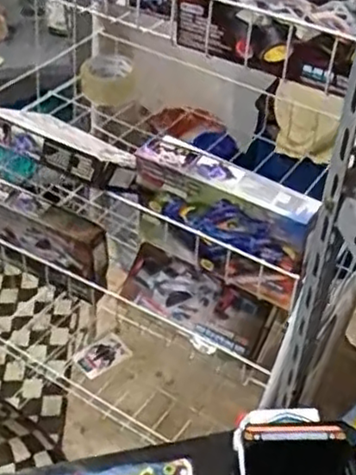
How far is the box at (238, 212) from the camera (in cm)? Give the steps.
Opposite edges: (136, 178), (302, 253)
Actual size ≈ 22.4 cm
Apparent size = √((302 - 136)² + (253 - 178)²) = 182 px
Focal length ≈ 670 px
Depth = focal length × actual size / apparent size = 670 × 22.4 / 182 = 82.5 cm
